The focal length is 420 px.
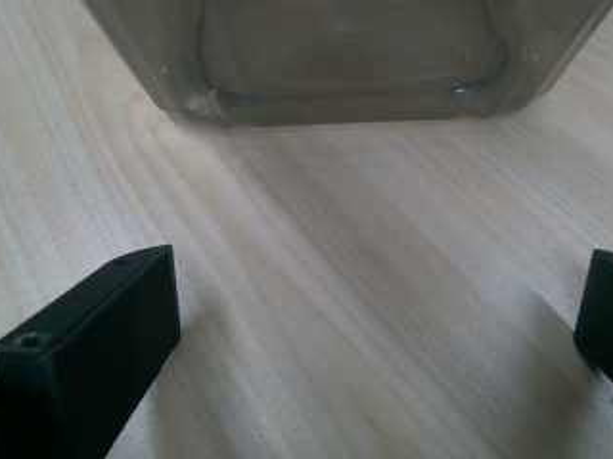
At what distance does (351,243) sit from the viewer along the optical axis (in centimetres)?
10.7

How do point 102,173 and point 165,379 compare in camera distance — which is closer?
point 165,379

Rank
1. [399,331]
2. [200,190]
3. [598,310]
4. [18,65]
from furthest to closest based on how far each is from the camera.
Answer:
1. [18,65]
2. [200,190]
3. [399,331]
4. [598,310]

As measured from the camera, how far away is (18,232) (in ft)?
0.37

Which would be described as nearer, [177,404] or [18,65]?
[177,404]

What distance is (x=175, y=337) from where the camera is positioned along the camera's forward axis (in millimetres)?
94

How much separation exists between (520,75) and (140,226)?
11.5 centimetres

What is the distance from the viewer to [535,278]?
9.9cm

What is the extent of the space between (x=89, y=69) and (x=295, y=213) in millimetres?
88

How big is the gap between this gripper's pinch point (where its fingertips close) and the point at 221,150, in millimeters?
52

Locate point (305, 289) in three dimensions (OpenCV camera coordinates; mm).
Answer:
(0, 15, 102)

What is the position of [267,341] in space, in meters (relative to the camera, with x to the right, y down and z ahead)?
(-0.009, 0.026, 0.097)

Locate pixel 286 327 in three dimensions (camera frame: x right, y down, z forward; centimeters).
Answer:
(-0.5, 2.3, 9.8)

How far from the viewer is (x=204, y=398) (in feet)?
0.30

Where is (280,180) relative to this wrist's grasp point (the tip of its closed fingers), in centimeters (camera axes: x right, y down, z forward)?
(-2.3, -2.0, 0.5)

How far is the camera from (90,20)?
152 millimetres

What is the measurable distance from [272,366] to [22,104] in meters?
0.11

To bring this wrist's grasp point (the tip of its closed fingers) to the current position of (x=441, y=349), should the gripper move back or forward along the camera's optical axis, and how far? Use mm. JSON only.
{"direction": "back", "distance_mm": 18}

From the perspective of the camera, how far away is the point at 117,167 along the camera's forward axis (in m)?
0.12

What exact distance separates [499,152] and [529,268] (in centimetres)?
3.6

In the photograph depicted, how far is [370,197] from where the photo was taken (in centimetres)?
11.3

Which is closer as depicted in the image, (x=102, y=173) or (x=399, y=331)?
(x=399, y=331)

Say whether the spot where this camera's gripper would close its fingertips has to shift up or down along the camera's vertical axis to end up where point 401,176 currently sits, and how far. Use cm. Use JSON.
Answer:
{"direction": "up", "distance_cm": 2.1}

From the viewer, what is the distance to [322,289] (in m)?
0.10

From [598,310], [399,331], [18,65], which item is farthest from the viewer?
[18,65]

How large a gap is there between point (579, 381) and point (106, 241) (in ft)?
0.39
